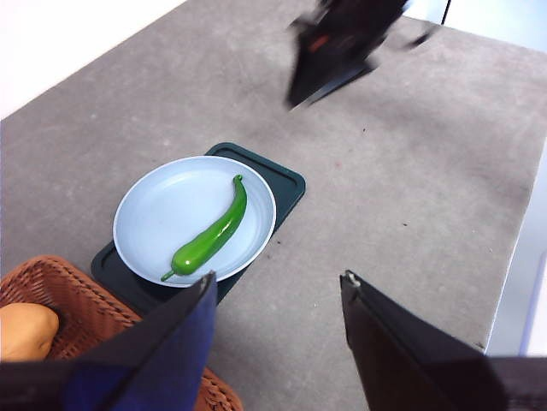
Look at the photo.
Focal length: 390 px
The distance from the camera to point <103, 14> minus the distance to point <146, 161> comes out to 14.2 cm.
The depth of point <432, 193> is 54.6 cm.
The scene depth at point <211, 174> is 56.2 cm.
The 3D distance between point <156, 152> and point <335, 259> comes to 32.4 cm.
The extra depth of point <73, 44> over point <335, 259> is 22.5 cm.
Point <73, 44> and point <146, 161> are 30.4 cm apart.
In camera coordinates, point <156, 152> has a depth of 60.4 cm.
